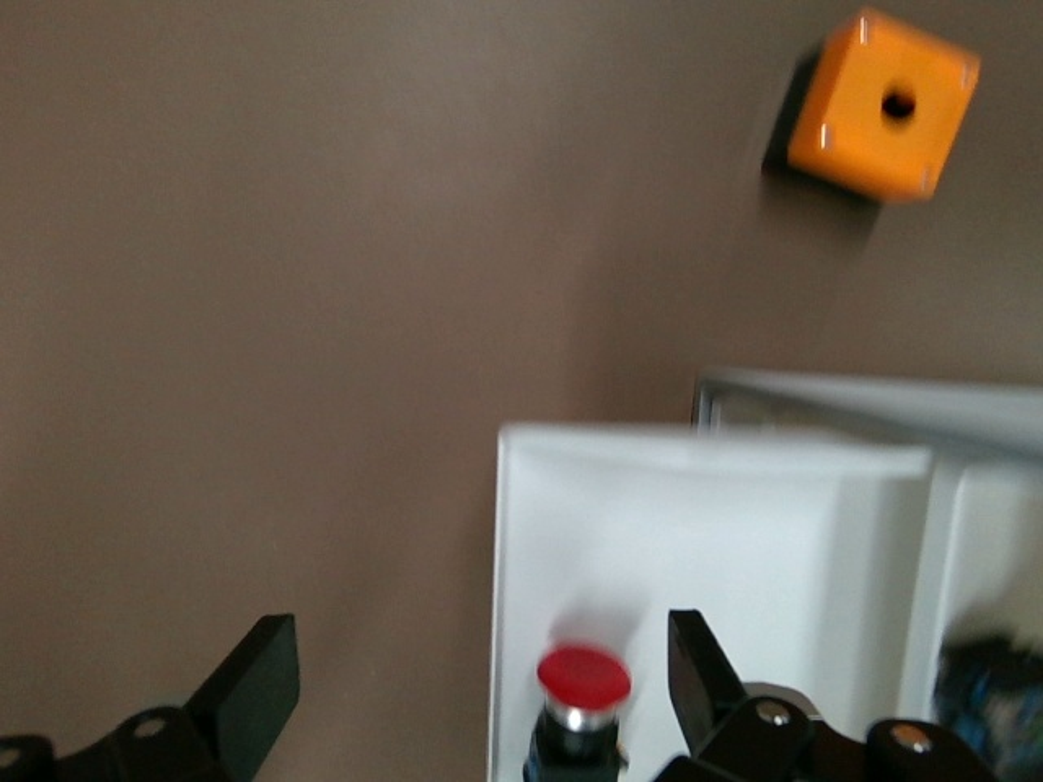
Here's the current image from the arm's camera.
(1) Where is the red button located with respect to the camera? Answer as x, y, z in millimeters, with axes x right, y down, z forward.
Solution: (24, 114, 252)
